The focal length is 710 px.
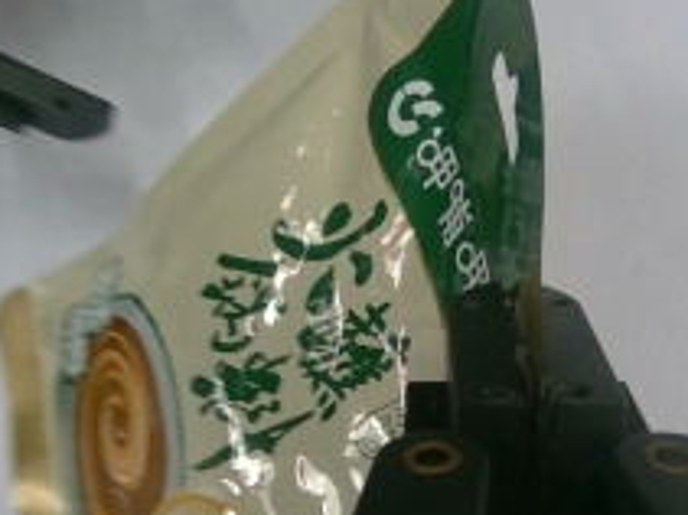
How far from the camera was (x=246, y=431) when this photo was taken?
0.195 metres

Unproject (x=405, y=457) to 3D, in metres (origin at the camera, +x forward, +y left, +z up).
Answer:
(0.073, -0.007, -0.021)

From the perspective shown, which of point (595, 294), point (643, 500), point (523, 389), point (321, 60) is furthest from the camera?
point (321, 60)

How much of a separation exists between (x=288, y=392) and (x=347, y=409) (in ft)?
0.056

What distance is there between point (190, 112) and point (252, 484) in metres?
0.121

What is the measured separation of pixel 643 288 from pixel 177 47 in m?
0.172

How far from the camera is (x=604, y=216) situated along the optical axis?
0.193 metres

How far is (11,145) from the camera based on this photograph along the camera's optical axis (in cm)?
25.1

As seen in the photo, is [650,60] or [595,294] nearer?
[595,294]

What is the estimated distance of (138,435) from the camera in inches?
7.92

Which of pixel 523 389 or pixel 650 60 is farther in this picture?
pixel 650 60

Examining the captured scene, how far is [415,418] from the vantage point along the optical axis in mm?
92

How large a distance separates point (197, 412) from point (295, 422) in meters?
0.028

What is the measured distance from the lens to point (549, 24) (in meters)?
0.222

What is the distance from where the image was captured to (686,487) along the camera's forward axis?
0.208ft

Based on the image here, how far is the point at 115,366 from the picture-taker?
210 millimetres

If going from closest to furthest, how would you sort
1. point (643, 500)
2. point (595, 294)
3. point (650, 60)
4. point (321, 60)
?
point (643, 500) → point (595, 294) → point (650, 60) → point (321, 60)

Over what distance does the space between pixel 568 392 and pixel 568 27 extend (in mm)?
172

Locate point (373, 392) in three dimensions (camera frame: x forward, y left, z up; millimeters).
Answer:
(190, -8, -36)

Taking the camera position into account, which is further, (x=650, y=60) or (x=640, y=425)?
(x=650, y=60)

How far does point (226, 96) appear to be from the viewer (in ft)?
0.788

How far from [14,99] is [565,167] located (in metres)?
0.147

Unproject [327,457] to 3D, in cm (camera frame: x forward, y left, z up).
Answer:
(18.7, 0.4, -5.3)
